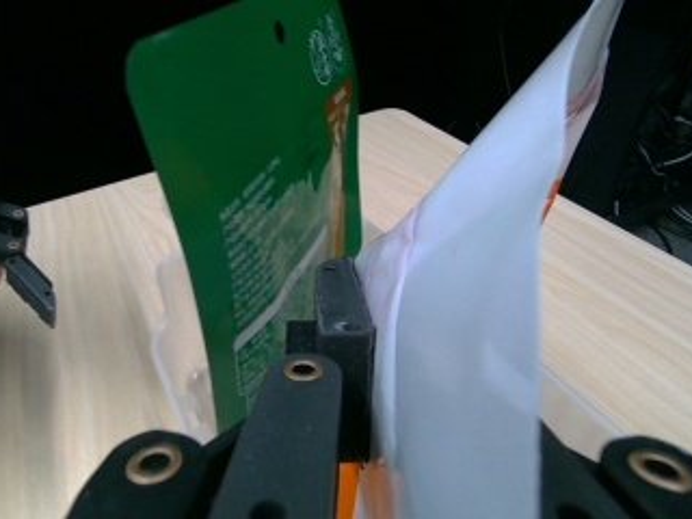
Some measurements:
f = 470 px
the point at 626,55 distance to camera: 1.16 metres
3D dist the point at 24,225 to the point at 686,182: 1.70 metres
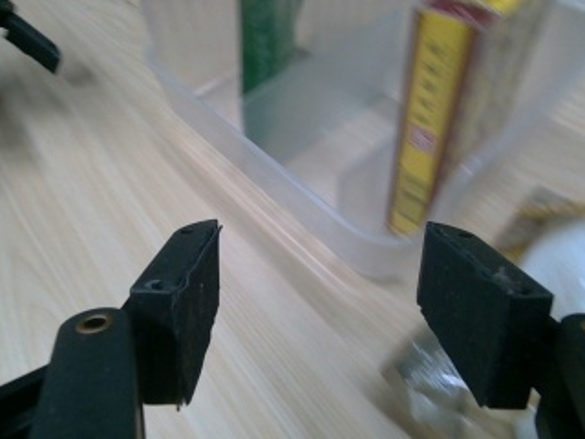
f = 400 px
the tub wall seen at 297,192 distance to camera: 0.19 metres
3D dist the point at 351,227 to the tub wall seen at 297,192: 0.04 metres
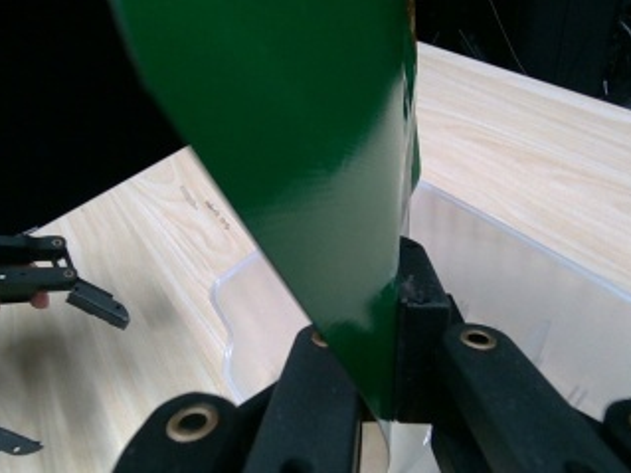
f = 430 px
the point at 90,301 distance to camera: 0.28 metres
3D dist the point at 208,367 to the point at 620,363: 0.23 metres
